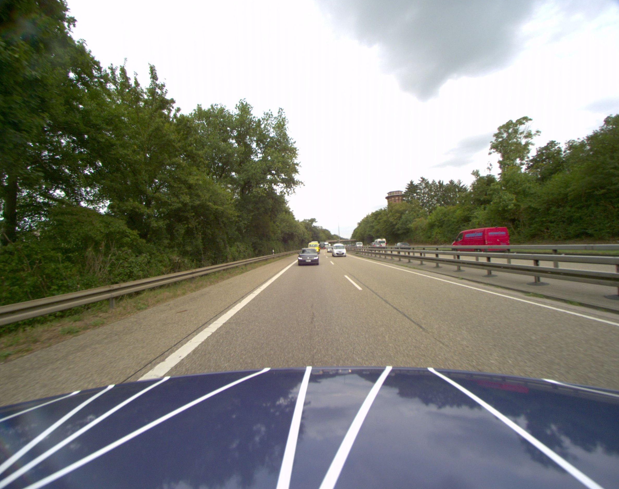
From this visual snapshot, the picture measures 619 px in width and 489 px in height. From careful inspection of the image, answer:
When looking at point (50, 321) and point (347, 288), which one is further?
point (347, 288)

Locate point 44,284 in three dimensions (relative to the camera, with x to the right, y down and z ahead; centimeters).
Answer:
(-839, 127, 746)

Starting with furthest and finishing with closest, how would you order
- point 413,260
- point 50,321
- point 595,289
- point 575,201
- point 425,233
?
point 425,233, point 575,201, point 413,260, point 595,289, point 50,321

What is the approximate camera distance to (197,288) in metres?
9.45

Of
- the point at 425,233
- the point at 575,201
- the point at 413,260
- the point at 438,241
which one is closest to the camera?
the point at 413,260

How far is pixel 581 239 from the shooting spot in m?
21.2

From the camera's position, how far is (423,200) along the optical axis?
71320mm

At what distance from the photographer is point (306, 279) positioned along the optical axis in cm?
1194

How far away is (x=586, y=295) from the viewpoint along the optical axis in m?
6.11

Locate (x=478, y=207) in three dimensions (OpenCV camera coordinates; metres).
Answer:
(26.67, -5.83, 37.56)

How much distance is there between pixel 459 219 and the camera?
39.3 metres

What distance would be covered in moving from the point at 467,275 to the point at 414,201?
208 feet

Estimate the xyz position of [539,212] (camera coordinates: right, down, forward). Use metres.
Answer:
(24.35, -3.35, 25.15)

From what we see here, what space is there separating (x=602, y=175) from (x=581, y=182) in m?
1.47

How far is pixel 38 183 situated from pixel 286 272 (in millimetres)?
11514

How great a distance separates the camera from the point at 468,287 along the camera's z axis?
28.2 ft

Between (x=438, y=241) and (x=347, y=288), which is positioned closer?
(x=347, y=288)

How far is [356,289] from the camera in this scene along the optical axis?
876 cm

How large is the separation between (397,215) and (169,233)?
6288cm

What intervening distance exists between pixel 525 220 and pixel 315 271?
26.2 m

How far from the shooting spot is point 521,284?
314 inches

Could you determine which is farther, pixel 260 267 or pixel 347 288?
pixel 260 267

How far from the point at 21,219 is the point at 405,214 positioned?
2613 inches
